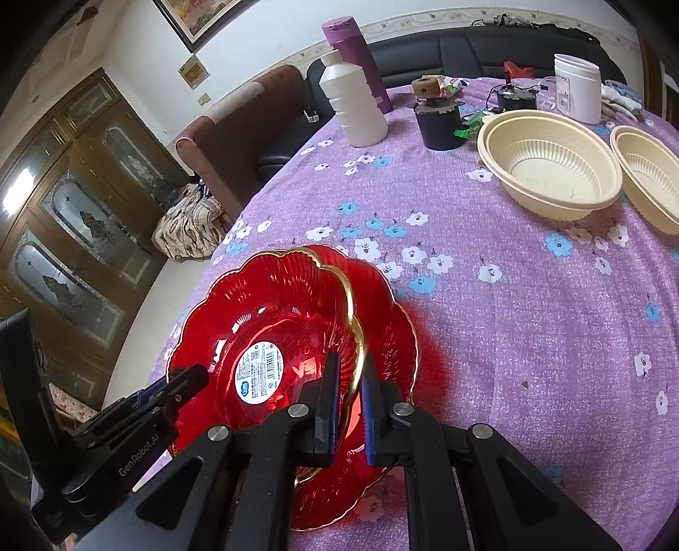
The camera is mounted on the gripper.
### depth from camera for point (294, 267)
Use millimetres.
It's roughly 164 millimetres from the lens.

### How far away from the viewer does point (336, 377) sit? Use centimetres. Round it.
It's 10 centimetres away.

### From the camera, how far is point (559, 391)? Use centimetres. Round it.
Somewhere near 11 centimetres.

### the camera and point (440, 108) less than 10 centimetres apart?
No

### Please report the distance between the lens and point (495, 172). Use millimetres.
Approximately 169 millimetres.

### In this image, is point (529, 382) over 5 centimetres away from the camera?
Yes

